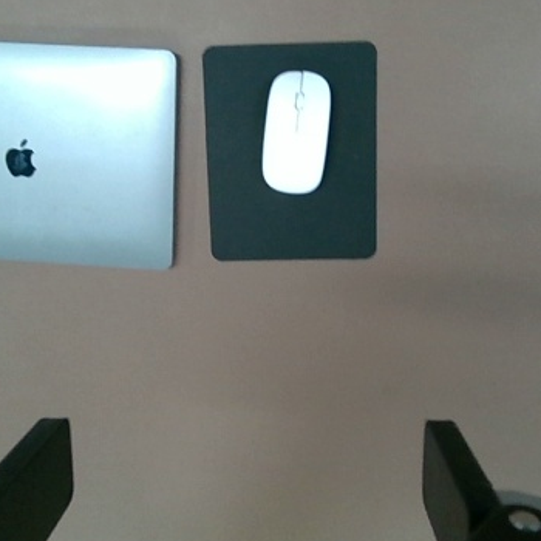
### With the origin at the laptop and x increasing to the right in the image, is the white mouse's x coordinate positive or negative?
positive

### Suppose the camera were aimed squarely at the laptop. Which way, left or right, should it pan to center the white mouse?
right

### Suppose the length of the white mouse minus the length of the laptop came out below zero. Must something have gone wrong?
no

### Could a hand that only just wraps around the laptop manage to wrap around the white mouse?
yes

